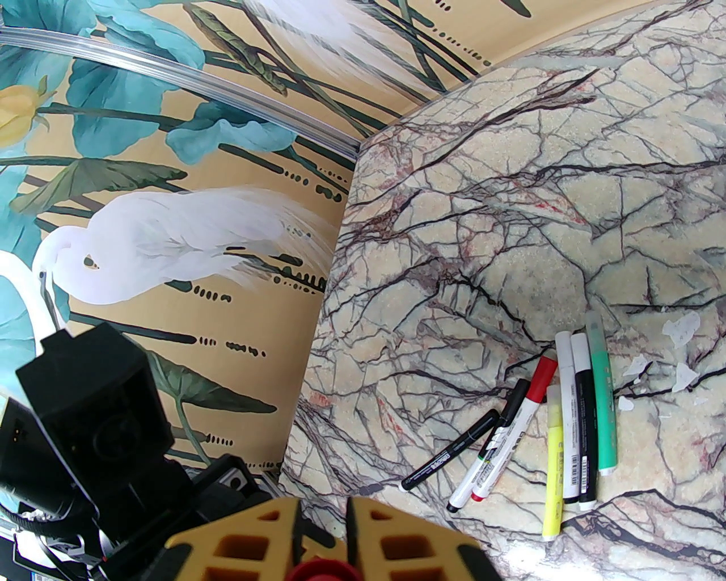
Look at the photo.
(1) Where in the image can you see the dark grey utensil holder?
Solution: I don't see any dark grey utensil holder in this image.
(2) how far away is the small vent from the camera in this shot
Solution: This image doesn't seem to have a small vent in it.
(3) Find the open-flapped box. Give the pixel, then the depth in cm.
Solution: This image doesn't seem to have an open-flapped box in it.
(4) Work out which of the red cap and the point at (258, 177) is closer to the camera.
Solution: the red cap
